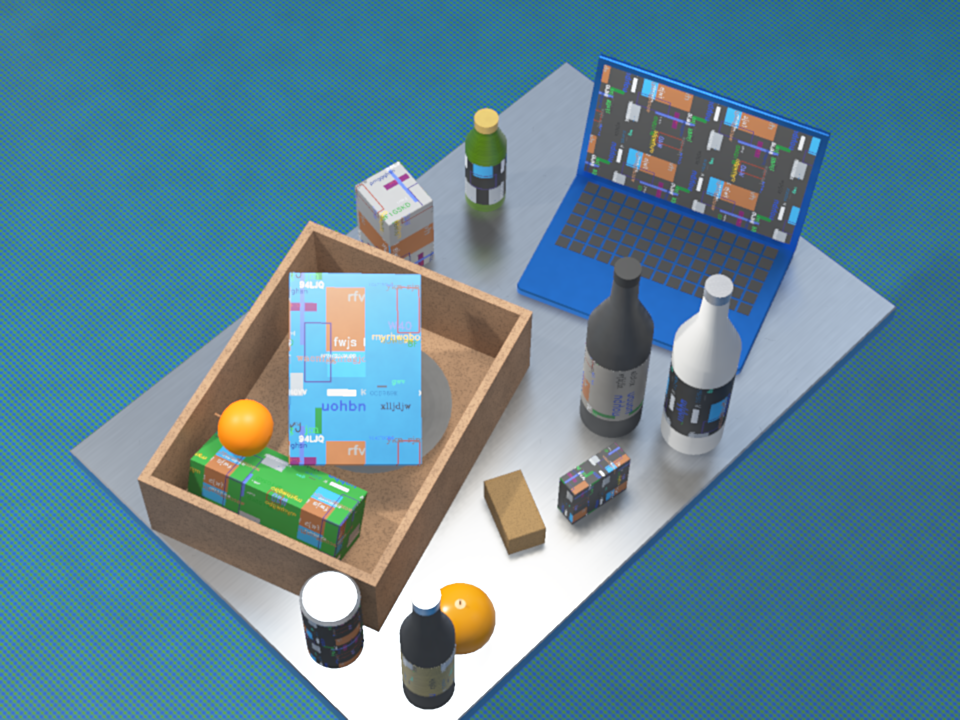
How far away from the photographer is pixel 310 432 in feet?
7.406

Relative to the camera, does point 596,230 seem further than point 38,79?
No

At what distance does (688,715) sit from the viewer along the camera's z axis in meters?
3.073

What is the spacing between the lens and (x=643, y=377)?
2.291 meters

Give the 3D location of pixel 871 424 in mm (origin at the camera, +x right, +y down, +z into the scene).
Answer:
(666, 110, 3359)

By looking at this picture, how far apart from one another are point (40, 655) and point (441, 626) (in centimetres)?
126.4

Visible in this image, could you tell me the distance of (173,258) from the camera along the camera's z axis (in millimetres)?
3535

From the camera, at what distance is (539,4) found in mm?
3869

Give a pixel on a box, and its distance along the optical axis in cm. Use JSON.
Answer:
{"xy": [514, 512], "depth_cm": 227.9}

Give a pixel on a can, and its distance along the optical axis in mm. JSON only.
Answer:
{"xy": [332, 619], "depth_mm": 2114}

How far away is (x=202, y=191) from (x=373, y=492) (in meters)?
1.418

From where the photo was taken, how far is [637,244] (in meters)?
2.517

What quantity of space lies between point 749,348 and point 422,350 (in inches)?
15.89

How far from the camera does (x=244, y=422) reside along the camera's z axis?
2.226 m

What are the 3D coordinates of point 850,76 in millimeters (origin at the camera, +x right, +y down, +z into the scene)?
(709, -542, 3775)

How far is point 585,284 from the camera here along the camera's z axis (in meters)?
2.485

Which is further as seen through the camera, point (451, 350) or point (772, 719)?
point (772, 719)

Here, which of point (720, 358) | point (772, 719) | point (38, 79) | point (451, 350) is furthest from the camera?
point (38, 79)

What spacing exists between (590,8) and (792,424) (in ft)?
3.268
